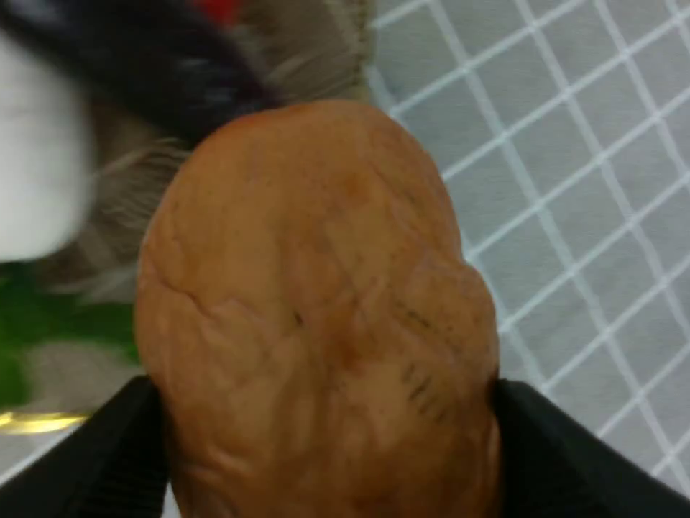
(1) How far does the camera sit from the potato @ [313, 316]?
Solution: approx. 3.7 inches
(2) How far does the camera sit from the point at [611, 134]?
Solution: approx. 14.2 inches
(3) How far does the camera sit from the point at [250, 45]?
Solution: approx. 10.9 inches
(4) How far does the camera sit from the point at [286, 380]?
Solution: approx. 3.5 inches
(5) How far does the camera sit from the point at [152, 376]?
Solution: approx. 4.1 inches
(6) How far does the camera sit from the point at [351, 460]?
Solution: approx. 3.5 inches
